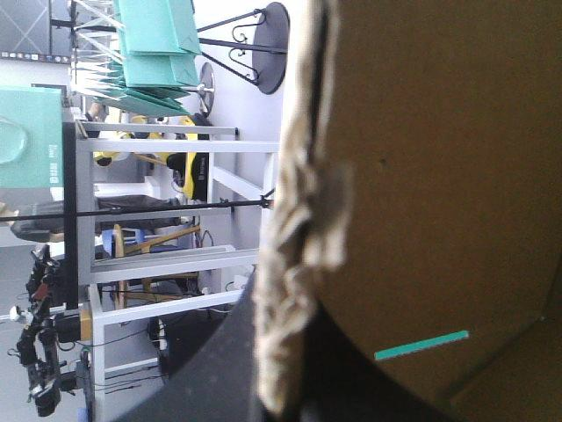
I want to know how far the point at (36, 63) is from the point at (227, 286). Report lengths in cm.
358.9 centimetres

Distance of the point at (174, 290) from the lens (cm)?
346.1 centimetres

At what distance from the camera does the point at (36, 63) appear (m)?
4.658 metres

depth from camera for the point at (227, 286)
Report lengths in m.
2.634 metres

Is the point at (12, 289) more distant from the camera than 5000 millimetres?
no

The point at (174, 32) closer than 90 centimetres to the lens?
no

